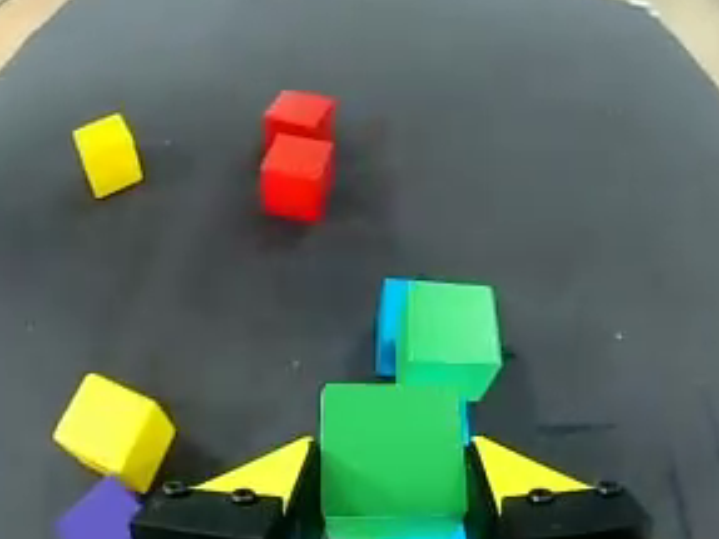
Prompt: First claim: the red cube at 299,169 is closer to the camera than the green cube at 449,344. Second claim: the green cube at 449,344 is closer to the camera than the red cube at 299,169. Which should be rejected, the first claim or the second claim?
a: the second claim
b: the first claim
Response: b

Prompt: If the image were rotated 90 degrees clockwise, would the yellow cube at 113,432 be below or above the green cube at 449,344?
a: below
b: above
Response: b

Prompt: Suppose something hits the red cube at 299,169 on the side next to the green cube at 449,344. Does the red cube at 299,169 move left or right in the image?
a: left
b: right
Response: a

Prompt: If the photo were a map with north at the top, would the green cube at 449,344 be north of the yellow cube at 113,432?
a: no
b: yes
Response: b

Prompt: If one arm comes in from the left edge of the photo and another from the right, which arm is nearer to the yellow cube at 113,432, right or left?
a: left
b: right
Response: a

